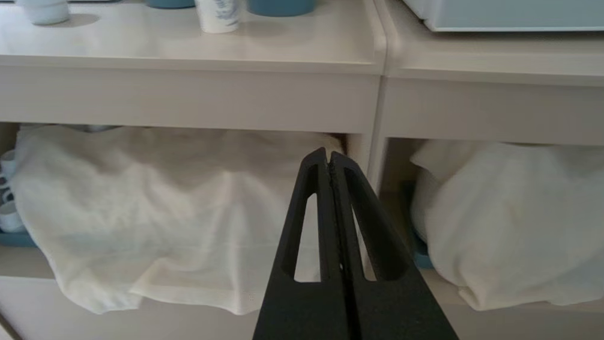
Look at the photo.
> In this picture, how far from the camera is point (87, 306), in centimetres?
About 81.7 cm.
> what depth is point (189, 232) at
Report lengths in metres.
That's 0.790 m.
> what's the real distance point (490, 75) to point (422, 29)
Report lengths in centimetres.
Straight line: 15.3 cm.
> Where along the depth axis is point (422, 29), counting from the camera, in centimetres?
About 58.9 cm.
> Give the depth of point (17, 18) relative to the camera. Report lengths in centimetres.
Point (17, 18) sits about 63.1 cm away.
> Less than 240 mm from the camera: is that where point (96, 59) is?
No
